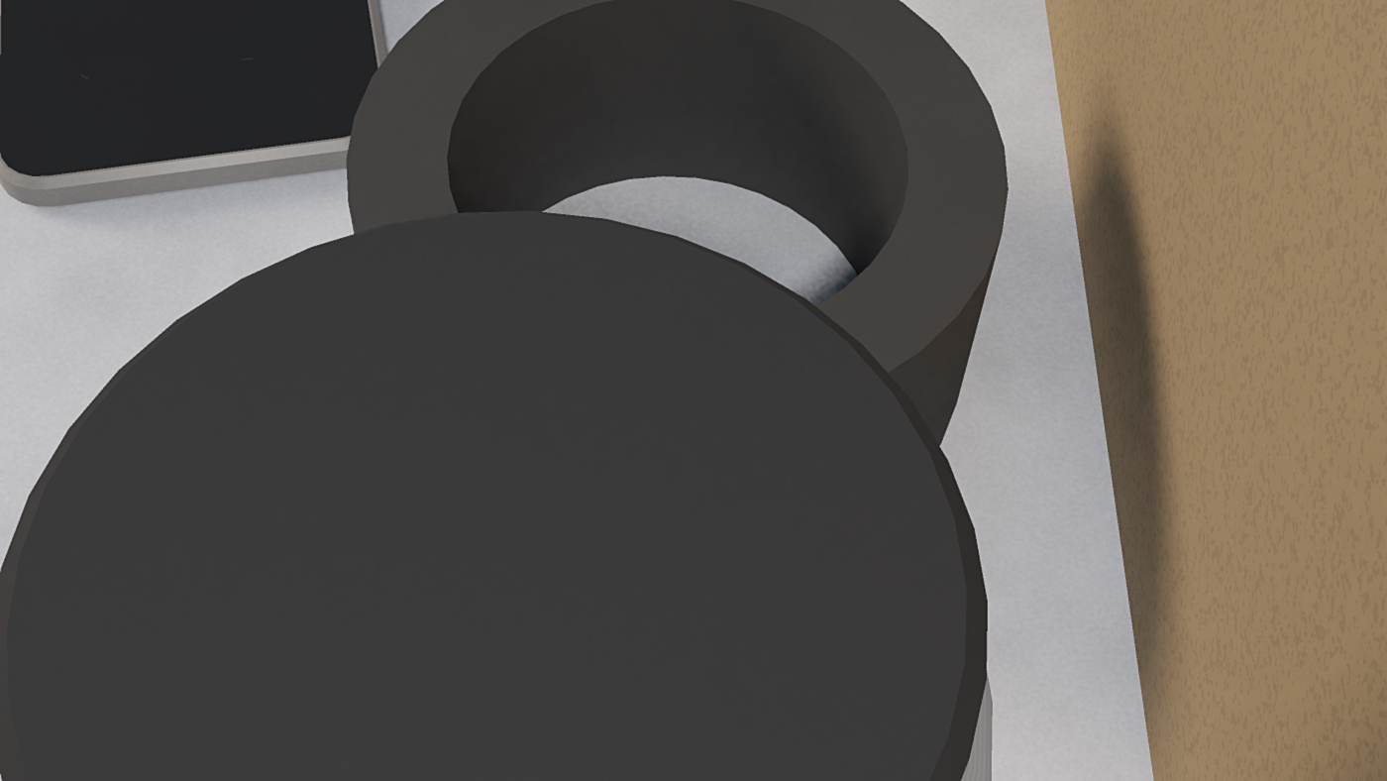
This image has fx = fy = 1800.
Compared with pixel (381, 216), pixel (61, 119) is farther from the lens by 6 cm.
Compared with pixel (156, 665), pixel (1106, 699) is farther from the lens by 16 cm.
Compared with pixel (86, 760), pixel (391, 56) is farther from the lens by 18 cm.
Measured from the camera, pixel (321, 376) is 15 cm away.
